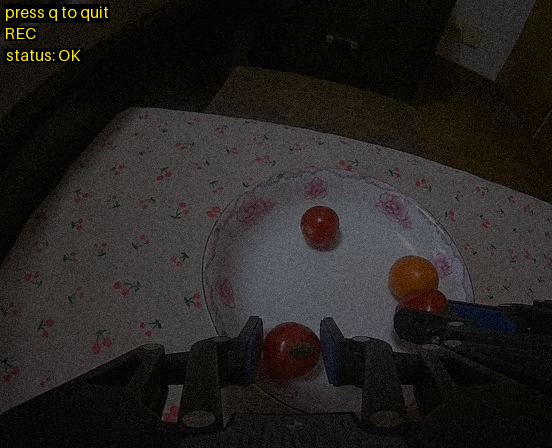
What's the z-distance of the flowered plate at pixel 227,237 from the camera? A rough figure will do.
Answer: 20 centimeters
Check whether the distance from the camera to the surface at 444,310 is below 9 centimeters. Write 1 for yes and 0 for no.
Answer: 0
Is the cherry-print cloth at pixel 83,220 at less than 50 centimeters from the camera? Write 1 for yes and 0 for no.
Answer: 1
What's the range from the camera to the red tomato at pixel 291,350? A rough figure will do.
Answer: 14 centimeters
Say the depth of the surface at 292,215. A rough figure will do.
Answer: 24 centimeters
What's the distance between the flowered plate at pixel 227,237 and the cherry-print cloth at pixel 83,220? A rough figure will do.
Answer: 13 centimeters
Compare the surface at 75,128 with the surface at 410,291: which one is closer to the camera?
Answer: The surface at 410,291
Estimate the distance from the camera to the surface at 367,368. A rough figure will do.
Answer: 8 centimeters
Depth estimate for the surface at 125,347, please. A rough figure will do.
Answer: 17 centimeters
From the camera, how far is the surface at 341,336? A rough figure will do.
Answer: 12 centimeters
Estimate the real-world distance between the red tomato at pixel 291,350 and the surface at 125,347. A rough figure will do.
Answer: 11 centimeters
